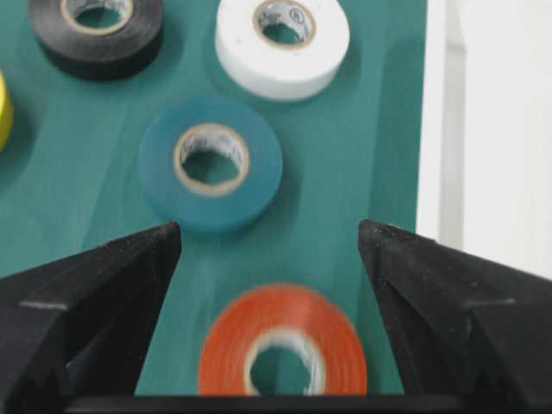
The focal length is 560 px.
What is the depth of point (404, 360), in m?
0.133
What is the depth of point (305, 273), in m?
0.282
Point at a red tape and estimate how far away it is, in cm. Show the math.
Pixel: (225, 353)
Edges: (206, 340), (358, 339)
Size in the image = sqrt((358 - 206)^2 + (340 - 339)^2) = 152 px
Real size: about 6.9 cm
Depth = focal length * real size / size in the image = 560 * 6.9 / 152 = 25.4 cm
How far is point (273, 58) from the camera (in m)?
0.308
